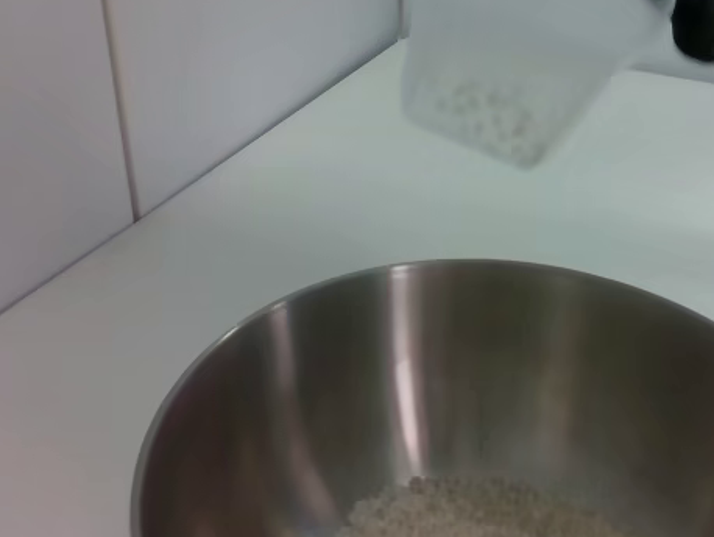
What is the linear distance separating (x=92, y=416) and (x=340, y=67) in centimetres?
43.6

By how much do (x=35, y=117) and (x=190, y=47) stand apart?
134mm

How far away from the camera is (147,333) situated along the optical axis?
0.501 m

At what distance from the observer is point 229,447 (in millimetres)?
340

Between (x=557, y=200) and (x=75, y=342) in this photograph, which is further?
(x=557, y=200)

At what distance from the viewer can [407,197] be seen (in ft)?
2.050

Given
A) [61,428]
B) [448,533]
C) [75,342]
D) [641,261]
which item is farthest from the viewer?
[641,261]

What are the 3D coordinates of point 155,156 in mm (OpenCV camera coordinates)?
(-125, -70, 599)

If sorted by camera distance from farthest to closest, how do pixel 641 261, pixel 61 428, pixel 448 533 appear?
1. pixel 641 261
2. pixel 61 428
3. pixel 448 533

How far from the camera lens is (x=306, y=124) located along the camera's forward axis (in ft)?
2.371

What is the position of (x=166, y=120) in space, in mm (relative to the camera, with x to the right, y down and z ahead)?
(-119, -92, 599)

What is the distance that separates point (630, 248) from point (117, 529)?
1.106 feet

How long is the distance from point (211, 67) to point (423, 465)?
33.5cm

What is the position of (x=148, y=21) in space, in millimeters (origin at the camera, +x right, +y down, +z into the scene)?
(-120, -144, 558)

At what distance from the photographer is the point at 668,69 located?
80.7 centimetres

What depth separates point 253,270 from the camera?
0.551 m

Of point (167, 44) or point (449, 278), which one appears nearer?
point (449, 278)

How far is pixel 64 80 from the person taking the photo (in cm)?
51.1

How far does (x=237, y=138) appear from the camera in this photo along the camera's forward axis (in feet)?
2.233

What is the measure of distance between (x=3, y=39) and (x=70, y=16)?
1.79 inches

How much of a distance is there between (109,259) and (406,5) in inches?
17.44

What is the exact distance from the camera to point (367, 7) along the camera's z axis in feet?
2.677

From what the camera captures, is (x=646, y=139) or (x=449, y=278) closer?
(x=449, y=278)
